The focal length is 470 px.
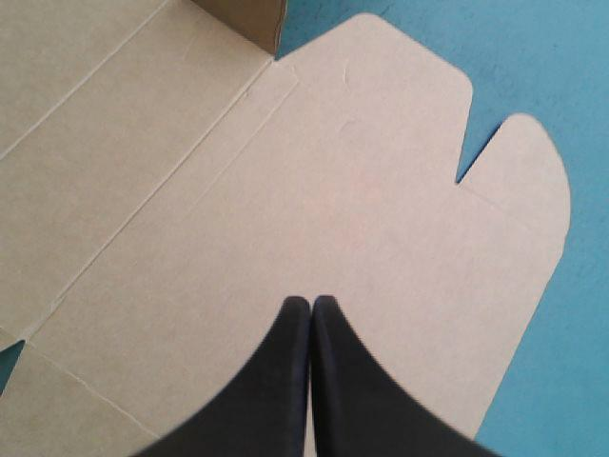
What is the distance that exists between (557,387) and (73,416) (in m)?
0.333

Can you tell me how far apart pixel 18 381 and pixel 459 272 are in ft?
1.015

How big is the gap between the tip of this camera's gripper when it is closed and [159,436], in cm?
22.7

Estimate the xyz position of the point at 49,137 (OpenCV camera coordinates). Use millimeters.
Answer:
(-183, -50, 343)

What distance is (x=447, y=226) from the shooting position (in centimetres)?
37.3

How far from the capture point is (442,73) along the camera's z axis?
1.367 ft

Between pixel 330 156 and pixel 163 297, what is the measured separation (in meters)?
0.164

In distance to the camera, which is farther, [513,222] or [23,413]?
[513,222]

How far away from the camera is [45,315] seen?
0.307 m

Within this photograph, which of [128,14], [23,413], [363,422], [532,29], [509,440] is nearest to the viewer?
[363,422]

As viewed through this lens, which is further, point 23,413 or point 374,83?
point 374,83

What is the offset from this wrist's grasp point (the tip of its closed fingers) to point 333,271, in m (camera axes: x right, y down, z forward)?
(0.021, 0.016, 0.225)

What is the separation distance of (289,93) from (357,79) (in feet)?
0.200

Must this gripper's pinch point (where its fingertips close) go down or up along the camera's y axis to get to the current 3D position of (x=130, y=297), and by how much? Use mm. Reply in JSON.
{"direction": "down", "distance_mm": 29}

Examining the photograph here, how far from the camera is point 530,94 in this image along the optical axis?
16.72 inches

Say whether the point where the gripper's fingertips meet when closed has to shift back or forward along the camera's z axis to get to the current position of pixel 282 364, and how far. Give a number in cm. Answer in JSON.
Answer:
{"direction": "back", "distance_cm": 3.7}

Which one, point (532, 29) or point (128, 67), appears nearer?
point (128, 67)

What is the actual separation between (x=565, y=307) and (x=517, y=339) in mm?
50

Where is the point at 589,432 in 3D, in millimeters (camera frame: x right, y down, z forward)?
(208, 164, 343)

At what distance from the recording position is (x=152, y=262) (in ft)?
1.077

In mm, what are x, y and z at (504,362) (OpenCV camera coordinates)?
(147, 114, 347)

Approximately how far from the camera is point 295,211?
0.357 meters

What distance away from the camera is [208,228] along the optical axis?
34.2 cm

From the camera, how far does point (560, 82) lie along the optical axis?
0.434 metres

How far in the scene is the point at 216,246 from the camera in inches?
13.35

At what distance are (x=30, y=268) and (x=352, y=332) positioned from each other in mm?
288

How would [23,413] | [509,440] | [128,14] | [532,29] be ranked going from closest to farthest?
1. [23,413]
2. [509,440]
3. [128,14]
4. [532,29]
